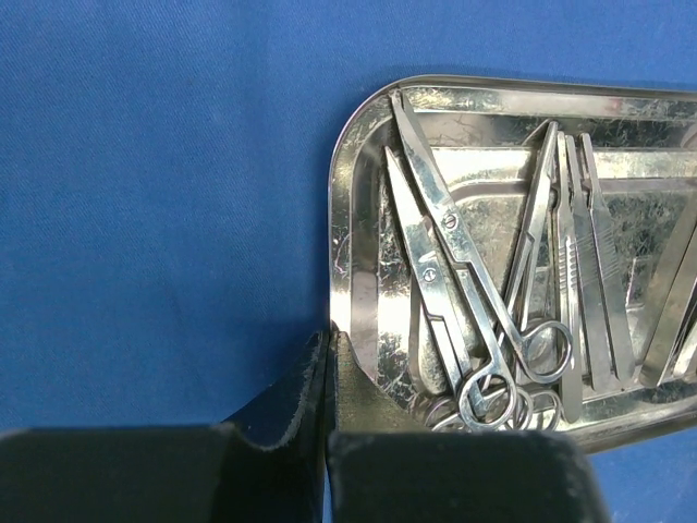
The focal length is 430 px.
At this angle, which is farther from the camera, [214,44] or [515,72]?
[515,72]

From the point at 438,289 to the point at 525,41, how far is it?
94 millimetres

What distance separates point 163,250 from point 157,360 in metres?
0.04

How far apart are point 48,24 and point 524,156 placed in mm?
149

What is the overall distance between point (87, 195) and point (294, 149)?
2.41 inches

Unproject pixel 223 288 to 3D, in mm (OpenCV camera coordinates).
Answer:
(-43, 7, 137)

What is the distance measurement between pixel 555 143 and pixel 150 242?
0.14 m

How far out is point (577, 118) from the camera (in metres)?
0.16

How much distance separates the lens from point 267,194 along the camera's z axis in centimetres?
13.5

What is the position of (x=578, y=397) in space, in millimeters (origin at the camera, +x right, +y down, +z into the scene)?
(99, 59, 187)

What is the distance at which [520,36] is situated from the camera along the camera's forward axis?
150 millimetres

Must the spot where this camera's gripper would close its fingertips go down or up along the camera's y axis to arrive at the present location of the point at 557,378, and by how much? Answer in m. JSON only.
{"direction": "down", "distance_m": 0.024}

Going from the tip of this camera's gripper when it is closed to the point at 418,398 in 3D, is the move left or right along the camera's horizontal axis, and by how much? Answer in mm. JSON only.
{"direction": "right", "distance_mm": 32}

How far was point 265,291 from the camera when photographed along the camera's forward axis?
5.58 inches

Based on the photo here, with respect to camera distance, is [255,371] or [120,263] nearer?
[120,263]

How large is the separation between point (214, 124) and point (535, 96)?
0.11 metres

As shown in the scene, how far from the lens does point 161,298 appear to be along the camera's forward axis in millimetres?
132

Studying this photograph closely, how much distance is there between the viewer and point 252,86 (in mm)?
126

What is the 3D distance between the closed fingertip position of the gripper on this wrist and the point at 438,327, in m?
0.04

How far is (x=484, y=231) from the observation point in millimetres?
154

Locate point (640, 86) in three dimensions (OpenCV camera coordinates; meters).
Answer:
(0.116, -0.072, 0.170)

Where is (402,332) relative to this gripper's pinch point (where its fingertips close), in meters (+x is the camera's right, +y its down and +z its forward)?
(0.025, 0.000, 0.006)

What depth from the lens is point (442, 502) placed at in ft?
0.10

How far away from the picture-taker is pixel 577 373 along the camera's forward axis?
0.18 metres
